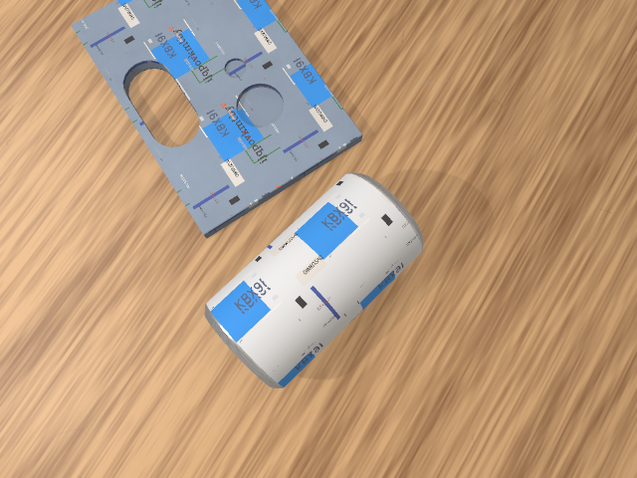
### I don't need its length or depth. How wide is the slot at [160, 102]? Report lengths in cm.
about 3.4 cm

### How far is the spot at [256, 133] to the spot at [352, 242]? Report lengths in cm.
about 11.8 cm

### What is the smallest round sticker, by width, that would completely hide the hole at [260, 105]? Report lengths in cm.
about 3.2 cm

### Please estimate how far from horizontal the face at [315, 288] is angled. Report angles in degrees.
about 13 deg

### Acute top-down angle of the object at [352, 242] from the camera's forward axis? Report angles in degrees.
about 46 deg

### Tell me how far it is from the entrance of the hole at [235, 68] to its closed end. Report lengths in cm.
about 0.3 cm

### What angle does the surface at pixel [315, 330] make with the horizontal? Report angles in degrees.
about 44 deg

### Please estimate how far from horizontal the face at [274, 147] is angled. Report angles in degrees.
about 0 deg

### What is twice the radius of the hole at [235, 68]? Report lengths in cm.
about 1.5 cm

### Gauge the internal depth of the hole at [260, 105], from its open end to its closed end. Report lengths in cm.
about 0.5 cm

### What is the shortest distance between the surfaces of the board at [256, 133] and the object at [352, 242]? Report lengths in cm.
about 2.8 cm

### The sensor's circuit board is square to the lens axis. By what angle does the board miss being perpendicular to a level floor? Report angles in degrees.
about 78 deg

